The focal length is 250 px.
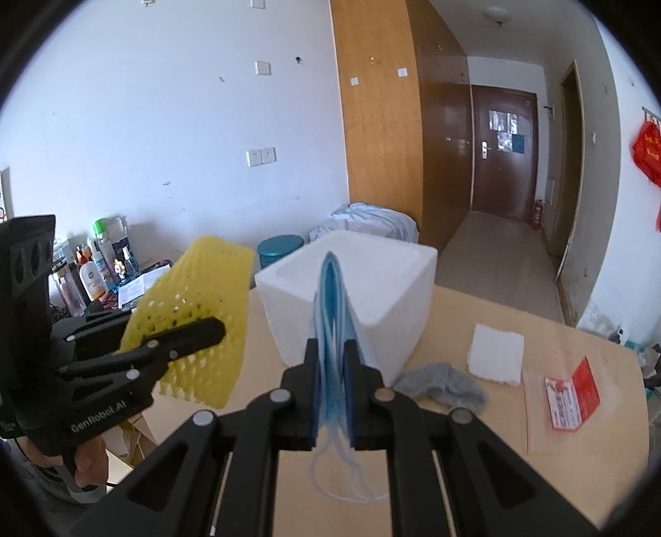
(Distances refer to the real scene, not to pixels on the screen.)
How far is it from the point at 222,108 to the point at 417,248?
1.144 metres

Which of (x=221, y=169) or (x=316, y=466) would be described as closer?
(x=316, y=466)

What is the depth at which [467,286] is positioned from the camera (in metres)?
1.779

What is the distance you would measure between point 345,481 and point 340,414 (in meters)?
0.194

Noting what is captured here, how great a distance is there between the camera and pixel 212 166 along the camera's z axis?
3.229 ft

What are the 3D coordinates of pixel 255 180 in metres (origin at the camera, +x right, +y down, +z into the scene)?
(-0.388, -0.522, 1.195)

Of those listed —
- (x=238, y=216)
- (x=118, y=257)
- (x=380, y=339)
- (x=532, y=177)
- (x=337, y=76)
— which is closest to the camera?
(x=380, y=339)

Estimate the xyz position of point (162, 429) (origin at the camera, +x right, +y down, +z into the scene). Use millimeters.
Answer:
(-247, 218, 263)

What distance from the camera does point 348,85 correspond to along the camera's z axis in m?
1.372

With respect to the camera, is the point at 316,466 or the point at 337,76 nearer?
the point at 316,466

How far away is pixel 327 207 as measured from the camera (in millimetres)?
1692

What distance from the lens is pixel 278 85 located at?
107.0 cm

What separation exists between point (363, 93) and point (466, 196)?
2285 mm

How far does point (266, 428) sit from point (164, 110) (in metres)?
1.190

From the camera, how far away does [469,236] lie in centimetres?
258.0

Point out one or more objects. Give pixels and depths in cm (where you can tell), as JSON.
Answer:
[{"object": "red card", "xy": [572, 390]}, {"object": "white folded cloth", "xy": [495, 353], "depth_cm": 33.3}, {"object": "blue face mask", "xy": [332, 314], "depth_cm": 11.3}, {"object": "grey sock", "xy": [440, 382], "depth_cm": 29.3}]

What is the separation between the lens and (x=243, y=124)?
1.020 meters

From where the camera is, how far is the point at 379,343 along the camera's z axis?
23.0cm
